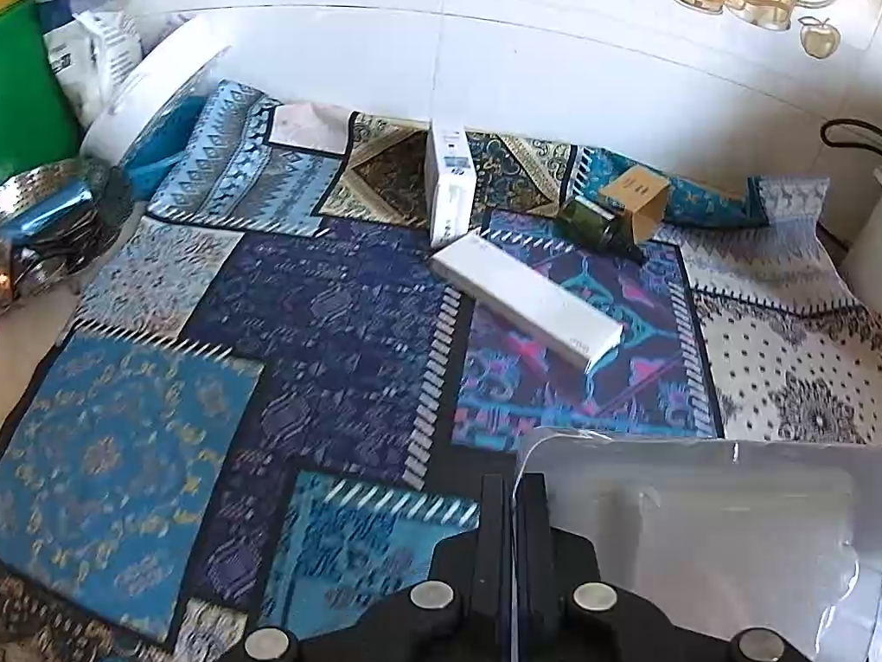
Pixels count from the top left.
(1) If this photo were rotated 360 degrees, which side would the dark green bottle at column 592, row 223 be on, left or right?
Solution: right
(2) Suppose the dark green bottle at column 592, row 223 gets nudged to the right in the picture; would it end up more centred?
Solution: no
